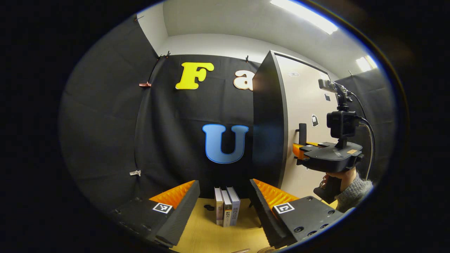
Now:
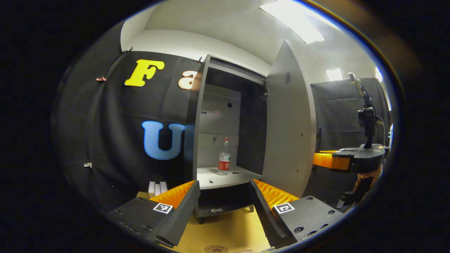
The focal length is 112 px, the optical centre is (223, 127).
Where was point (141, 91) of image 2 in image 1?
[195, 94]
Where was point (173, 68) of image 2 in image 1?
[223, 69]
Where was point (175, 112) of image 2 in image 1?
[237, 114]
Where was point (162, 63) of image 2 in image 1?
[211, 64]
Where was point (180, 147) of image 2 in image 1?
[244, 149]
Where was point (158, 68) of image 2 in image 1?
[208, 69]
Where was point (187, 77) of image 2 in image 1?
[241, 77]
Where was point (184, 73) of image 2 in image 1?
[236, 73]
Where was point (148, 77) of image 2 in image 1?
[200, 79]
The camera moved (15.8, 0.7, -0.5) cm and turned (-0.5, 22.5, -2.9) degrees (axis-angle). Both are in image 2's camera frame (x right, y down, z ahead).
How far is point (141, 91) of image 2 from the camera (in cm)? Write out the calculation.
Same point in image 1: (195, 94)
Lens distortion: too large to triangulate
Depth by eye ≈ 66.1 cm
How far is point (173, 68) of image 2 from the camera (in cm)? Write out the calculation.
Same point in image 1: (223, 69)
Lens distortion: too large to triangulate
Depth by eye ≈ 82.8 cm
